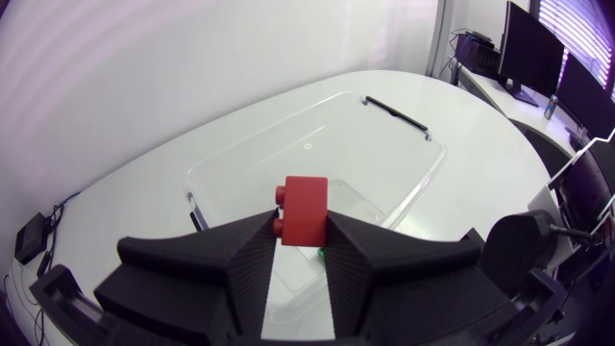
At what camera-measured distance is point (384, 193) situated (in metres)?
0.40

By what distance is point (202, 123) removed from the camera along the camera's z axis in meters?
0.61

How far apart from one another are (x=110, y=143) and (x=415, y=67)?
1.55 metres

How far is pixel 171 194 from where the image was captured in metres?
0.41

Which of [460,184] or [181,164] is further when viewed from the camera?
[181,164]

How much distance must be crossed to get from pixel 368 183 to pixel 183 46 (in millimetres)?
547

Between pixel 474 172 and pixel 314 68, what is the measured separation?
0.62 meters

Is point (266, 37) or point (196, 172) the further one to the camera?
point (266, 37)

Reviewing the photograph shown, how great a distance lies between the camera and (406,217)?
0.36 m

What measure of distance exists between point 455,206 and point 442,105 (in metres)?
0.44

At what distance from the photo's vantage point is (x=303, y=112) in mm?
293

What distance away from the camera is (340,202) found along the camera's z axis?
1.286ft

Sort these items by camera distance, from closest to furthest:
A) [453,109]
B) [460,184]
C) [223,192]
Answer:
[223,192] → [460,184] → [453,109]

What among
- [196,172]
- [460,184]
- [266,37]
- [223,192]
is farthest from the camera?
[266,37]

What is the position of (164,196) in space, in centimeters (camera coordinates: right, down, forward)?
(-29.5, 8.8, 41.1)

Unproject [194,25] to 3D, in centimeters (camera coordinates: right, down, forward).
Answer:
(-26.1, -33.0, 43.0)

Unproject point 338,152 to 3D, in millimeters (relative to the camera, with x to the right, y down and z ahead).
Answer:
(91, -10, 488)

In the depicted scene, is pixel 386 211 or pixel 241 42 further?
pixel 241 42

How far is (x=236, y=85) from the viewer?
1.999ft

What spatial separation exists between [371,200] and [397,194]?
5.8cm

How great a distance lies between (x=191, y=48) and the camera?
46.4 cm

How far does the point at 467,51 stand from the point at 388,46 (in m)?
0.59

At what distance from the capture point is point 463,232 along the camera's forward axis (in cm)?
31.4
